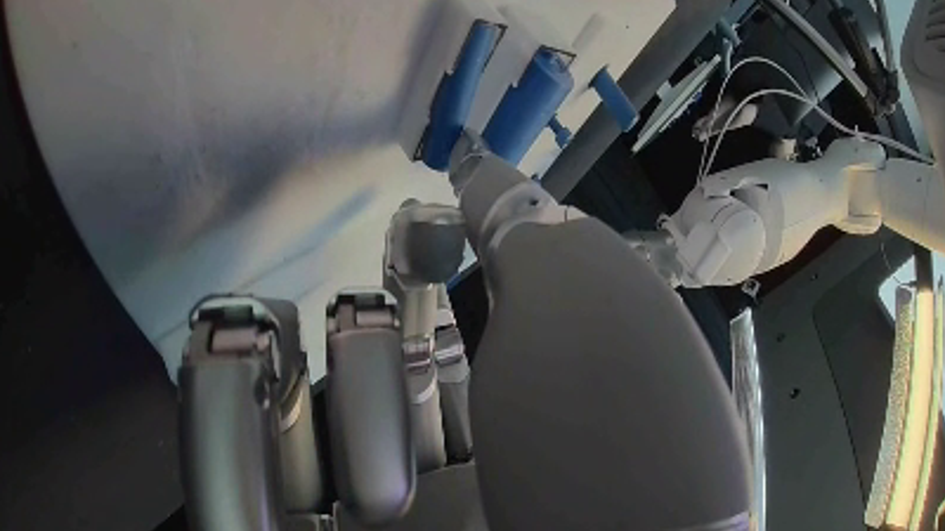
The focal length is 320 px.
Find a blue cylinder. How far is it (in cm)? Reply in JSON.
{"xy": [549, 81], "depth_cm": 12.1}
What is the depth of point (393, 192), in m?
0.16
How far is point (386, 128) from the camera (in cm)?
11.7
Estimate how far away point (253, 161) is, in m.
0.08
